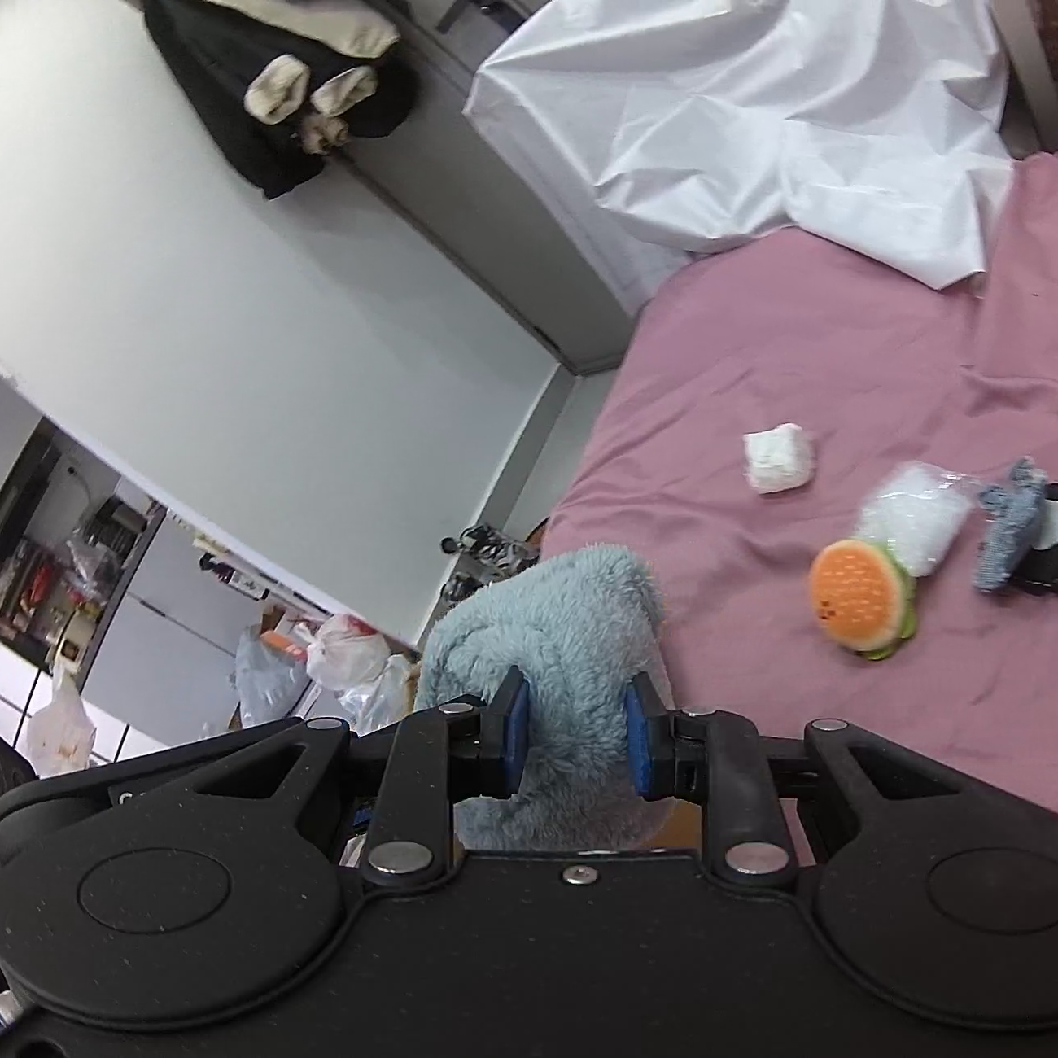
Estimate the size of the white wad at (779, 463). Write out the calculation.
True span: about 4.2 cm
Opposite edges: (771, 428), (786, 491)
Span in the image = sqrt((786 - 771)^2 + (491 - 428)^2) = 65 px
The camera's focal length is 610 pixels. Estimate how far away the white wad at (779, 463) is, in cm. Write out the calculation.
Depth = focal length * true span / span in the image = 610 * 4.2 / 65 = 39.4 cm
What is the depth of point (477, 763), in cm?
9.6
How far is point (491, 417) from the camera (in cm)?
158.6
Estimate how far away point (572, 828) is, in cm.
13.3
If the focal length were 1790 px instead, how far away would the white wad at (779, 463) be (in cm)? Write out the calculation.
Depth = focal length * true span / span in the image = 1790 * 4.2 / 65 = 115.7 cm
